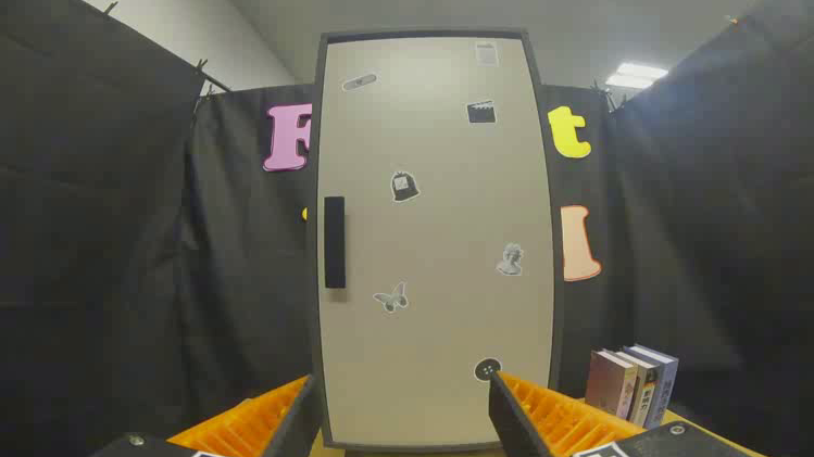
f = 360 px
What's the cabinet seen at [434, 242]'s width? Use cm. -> It's about 33.8 centimeters across.
